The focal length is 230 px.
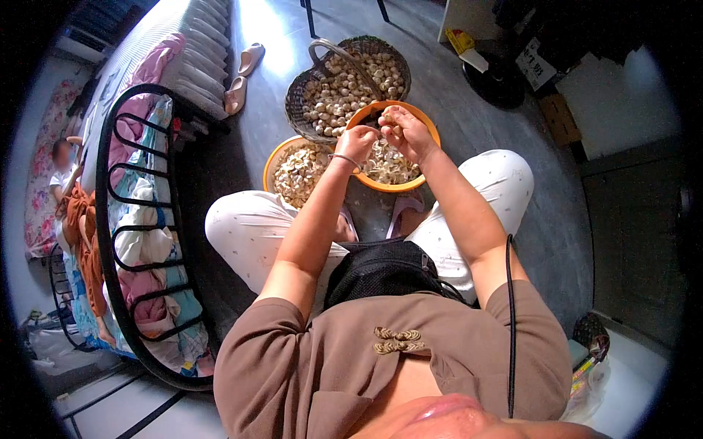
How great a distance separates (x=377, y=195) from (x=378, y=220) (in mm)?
94

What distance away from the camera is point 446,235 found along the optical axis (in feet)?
1.40

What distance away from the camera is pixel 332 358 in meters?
0.20

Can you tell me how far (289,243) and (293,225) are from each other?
0.03 metres

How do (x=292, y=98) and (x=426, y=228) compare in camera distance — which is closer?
(x=426, y=228)

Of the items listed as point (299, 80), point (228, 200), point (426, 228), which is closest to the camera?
point (228, 200)

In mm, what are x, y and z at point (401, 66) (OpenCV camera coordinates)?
(195, -614, 685)

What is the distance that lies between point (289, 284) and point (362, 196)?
0.59 meters

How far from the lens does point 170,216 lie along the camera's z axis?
1.599ft

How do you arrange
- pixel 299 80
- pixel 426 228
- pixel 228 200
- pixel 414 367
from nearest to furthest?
pixel 414 367
pixel 228 200
pixel 426 228
pixel 299 80

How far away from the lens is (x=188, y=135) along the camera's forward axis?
0.76 metres

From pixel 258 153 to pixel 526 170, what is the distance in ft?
3.24

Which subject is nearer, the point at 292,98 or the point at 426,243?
the point at 426,243

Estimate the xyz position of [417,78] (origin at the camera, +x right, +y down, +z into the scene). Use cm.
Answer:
(30.7, -67.8, 83.0)

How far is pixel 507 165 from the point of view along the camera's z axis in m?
0.34

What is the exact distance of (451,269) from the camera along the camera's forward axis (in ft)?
1.36

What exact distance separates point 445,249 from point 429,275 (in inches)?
3.14

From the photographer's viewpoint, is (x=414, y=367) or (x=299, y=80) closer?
(x=414, y=367)

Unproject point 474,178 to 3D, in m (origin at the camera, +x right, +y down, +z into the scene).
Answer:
(0.238, -0.093, 0.379)

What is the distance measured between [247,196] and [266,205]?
4.7 centimetres

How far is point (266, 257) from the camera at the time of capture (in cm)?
41.5

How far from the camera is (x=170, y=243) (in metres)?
0.43

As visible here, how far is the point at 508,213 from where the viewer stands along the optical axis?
35.2 cm
